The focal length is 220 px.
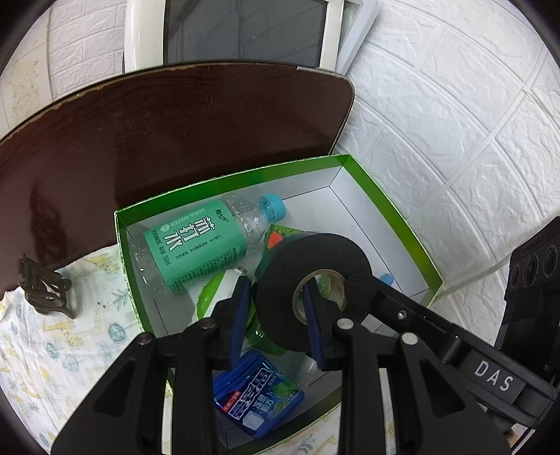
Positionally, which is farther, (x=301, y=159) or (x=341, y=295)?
(x=301, y=159)

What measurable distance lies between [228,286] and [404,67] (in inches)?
10.37

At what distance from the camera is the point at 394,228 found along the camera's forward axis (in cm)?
23.4

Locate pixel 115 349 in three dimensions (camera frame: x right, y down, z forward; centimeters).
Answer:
(-15.3, 11.1, 12.9)

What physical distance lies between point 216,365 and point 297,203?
0.756 feet

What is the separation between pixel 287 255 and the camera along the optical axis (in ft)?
0.34

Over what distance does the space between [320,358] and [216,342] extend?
1.47 inches

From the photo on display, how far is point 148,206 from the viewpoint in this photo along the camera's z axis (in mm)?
151

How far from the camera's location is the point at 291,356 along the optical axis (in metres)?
0.17

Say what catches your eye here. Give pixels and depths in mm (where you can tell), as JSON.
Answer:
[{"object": "green-rimmed white box", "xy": [382, 196], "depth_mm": 237}, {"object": "small dark metal clip", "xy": [42, 287]}, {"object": "black tape roll", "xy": [280, 290], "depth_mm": 104}, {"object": "clear soda-water bottle", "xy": [203, 245]}, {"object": "white brick-pattern wall", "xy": [455, 122]}, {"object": "pale printed cloth", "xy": [70, 336]}]

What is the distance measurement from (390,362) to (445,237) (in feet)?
0.62

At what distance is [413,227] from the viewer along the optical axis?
0.711ft

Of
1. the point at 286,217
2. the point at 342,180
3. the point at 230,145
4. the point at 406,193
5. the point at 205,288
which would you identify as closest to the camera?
the point at 205,288

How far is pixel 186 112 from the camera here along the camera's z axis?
0.388 feet

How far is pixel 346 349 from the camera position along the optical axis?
2.51 inches

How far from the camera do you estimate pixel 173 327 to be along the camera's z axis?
16.0 centimetres

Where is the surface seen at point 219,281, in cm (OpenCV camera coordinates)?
(-4.3, 3.6, 14.2)

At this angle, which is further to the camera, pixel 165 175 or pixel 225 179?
pixel 225 179
